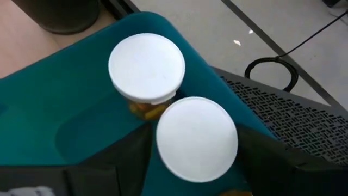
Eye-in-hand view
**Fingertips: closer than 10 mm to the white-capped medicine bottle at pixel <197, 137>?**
No.

